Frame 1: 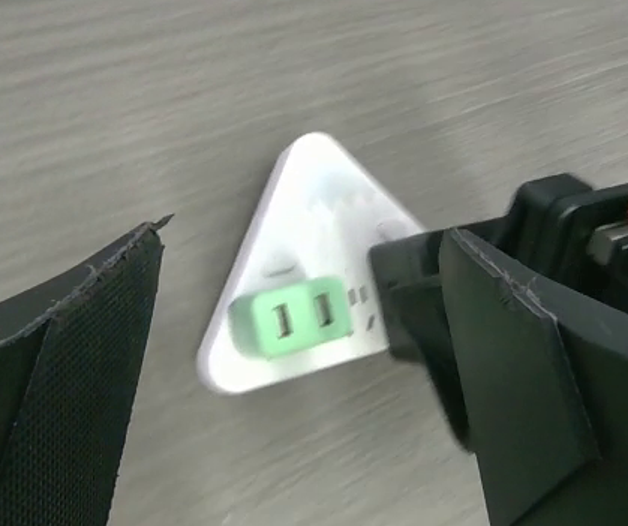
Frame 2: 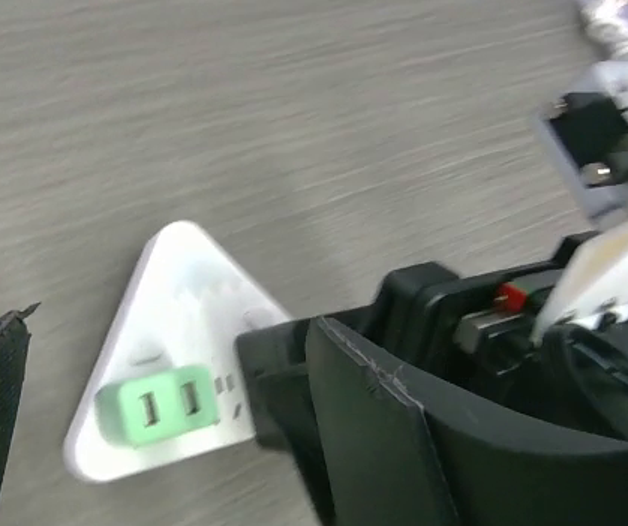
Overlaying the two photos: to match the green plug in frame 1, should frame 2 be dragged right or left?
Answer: right
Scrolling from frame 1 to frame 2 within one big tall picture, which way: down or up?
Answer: up
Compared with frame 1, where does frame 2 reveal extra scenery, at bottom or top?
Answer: top
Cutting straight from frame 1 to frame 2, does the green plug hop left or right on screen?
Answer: left
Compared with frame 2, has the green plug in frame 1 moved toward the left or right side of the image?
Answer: right
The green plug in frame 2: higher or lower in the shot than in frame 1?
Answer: lower
